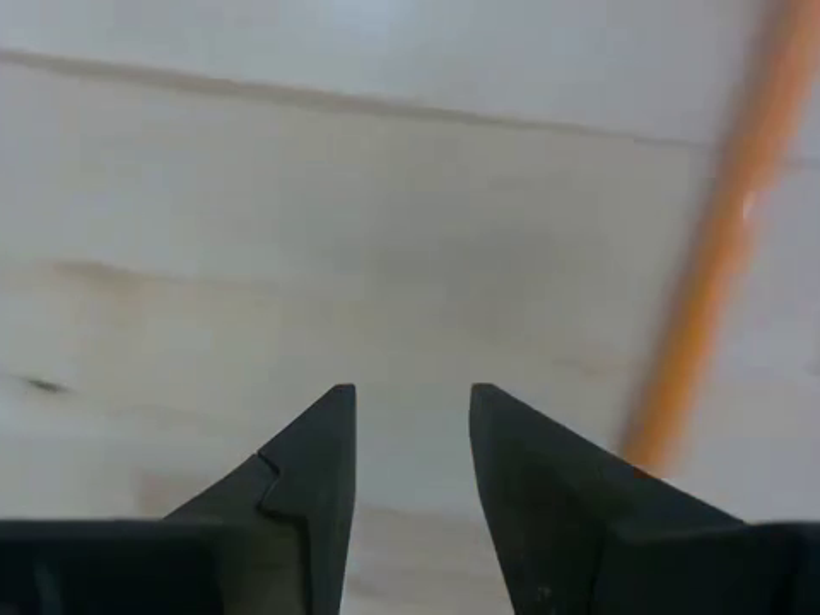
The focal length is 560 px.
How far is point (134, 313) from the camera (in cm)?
13.2
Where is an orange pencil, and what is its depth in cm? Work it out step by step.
Location: (720, 241)
Edges: (704, 221), (749, 237)
Size in the image = sqrt((749 - 704)**2 + (237 - 221)**2) = 48 px
Actual size ~ 1.0 cm
Depth = focal length * actual size / size in the image = 560 * 1.0 / 48 = 11.7 cm
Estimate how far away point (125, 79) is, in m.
0.117
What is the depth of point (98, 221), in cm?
12.7
